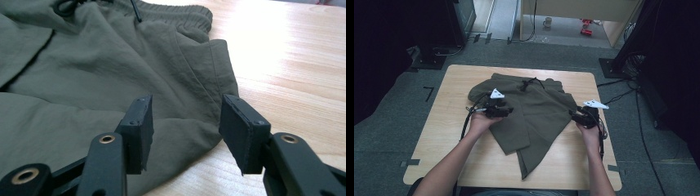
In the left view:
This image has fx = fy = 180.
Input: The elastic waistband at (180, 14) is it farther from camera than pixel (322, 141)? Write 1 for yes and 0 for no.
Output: 1
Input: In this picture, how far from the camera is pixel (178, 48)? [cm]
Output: 20.1
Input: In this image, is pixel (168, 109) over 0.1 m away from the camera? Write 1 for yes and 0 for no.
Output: 1
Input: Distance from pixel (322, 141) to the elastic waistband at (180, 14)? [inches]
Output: 8.7
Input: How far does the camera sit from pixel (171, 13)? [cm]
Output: 25.5
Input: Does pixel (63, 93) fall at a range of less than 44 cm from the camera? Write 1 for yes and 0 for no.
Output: 1
